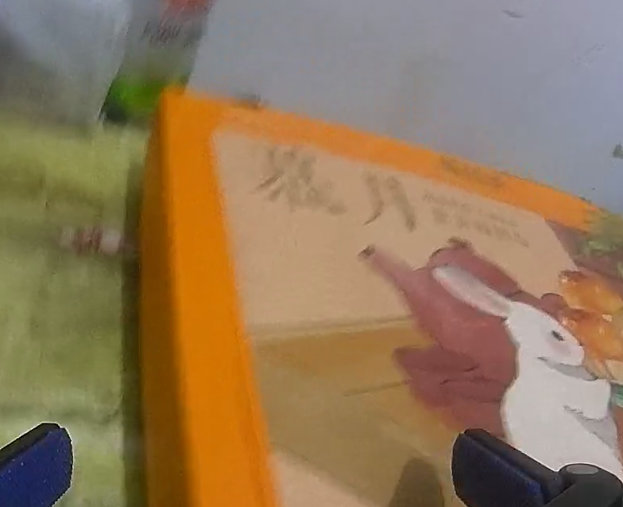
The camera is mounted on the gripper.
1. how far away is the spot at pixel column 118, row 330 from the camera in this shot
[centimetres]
24.4
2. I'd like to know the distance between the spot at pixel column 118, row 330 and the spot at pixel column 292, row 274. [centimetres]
8.3
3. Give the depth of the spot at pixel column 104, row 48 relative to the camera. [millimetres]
310
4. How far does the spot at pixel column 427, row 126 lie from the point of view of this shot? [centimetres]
51.8
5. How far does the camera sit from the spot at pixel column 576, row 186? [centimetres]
60.8
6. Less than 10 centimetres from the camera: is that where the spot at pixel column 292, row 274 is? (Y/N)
N.
